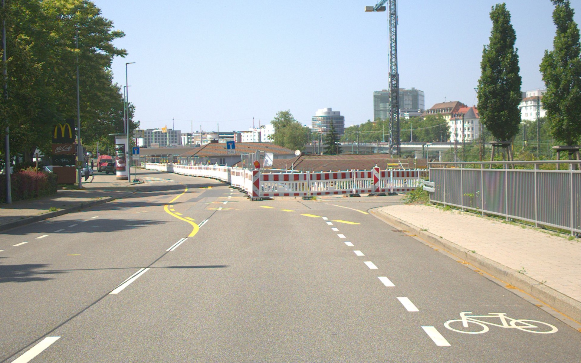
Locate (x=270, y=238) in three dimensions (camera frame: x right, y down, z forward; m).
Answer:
(-0.36, 1.20, 20.51)

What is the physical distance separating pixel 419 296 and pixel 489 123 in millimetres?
20877

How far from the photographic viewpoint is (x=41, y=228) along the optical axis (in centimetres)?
2607

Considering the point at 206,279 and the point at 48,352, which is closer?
the point at 48,352

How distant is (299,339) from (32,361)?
2281mm

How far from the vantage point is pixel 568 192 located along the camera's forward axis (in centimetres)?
1857

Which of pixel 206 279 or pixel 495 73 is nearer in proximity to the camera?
pixel 206 279

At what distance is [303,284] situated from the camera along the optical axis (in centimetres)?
1302

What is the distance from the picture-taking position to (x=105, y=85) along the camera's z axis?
67.2 meters

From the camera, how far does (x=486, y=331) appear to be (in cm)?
955

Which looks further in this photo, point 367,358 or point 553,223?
point 553,223

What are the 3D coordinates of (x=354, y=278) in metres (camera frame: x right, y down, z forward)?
(0.87, 1.31, 13.61)

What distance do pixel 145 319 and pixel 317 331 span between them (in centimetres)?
183

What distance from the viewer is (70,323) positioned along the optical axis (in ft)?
33.0

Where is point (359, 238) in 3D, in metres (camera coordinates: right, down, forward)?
(1.40, 1.20, 20.56)

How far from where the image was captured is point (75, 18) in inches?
2604

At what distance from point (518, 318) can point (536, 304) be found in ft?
3.77

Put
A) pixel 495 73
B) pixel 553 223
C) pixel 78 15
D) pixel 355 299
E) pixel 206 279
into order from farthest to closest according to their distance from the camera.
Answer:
pixel 78 15, pixel 495 73, pixel 553 223, pixel 206 279, pixel 355 299

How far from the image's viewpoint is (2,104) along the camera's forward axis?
36.6 meters

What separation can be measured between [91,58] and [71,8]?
382 cm

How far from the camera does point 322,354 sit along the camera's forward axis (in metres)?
8.36

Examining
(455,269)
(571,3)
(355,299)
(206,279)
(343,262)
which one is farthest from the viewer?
(571,3)

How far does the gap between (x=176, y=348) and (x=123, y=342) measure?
58 cm
